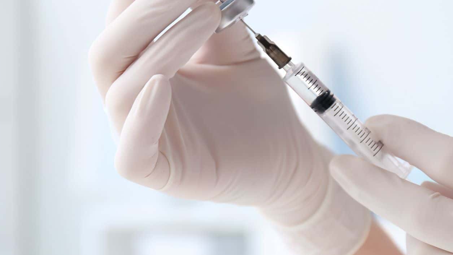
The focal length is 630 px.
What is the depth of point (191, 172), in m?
0.272
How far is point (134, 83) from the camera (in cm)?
25.3
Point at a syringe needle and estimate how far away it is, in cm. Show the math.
Position in the image: (270, 48)
Edge pixels: (241, 19), (286, 64)
Size in the image = sqrt((286 - 241)^2 + (64 - 19)^2) = 64 px
True size: about 2.6 cm
Depth = focal length * true size / size in the image = 630 * 2.6 / 64 = 25.6 cm
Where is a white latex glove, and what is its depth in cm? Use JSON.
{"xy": [211, 111], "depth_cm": 29.5}
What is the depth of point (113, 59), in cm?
25.5
